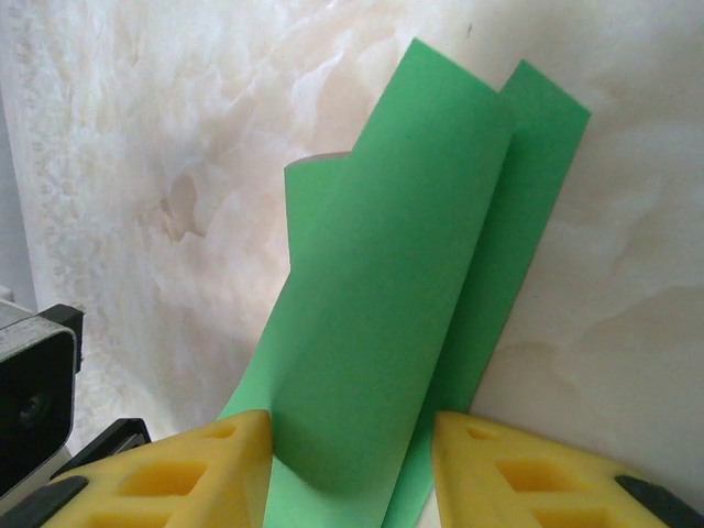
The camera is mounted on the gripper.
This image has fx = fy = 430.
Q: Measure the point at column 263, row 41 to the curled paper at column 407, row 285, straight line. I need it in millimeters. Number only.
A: 89
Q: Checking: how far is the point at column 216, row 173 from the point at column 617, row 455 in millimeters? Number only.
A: 142
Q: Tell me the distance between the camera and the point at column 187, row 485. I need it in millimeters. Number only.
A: 72
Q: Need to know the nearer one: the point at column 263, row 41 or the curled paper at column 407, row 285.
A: curled paper at column 407, row 285
